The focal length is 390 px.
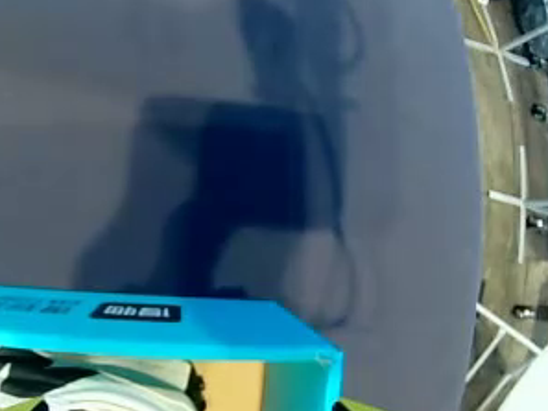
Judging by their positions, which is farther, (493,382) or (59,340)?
(493,382)

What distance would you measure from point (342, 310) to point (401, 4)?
0.338 meters

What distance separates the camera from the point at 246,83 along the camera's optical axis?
33.6 cm

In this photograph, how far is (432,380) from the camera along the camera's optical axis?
36.4 centimetres

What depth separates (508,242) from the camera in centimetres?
136.2

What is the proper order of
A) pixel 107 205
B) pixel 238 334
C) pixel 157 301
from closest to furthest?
pixel 238 334, pixel 157 301, pixel 107 205

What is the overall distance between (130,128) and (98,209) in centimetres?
7.4

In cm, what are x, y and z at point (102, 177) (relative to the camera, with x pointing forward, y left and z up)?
(29.9, 13.9, 2.5)

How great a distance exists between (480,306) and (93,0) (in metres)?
1.430

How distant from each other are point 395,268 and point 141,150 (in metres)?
0.253

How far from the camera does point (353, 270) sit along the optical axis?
13.63 inches

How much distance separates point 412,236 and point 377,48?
19.1 cm

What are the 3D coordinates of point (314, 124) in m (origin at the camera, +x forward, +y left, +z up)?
(0.348, -0.038, 0.073)

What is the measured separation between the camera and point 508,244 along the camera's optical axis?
4.468ft

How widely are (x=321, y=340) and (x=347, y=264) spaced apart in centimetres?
14.9

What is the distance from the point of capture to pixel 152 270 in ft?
0.995

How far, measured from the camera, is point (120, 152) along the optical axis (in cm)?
30.5

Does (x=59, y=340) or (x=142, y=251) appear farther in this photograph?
(x=142, y=251)

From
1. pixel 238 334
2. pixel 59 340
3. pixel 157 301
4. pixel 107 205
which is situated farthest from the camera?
pixel 107 205

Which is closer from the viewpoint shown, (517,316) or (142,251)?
(142,251)

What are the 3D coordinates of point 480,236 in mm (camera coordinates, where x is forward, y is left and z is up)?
(388, -231, -26)

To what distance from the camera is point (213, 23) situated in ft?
1.095

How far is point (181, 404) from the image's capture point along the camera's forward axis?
232mm
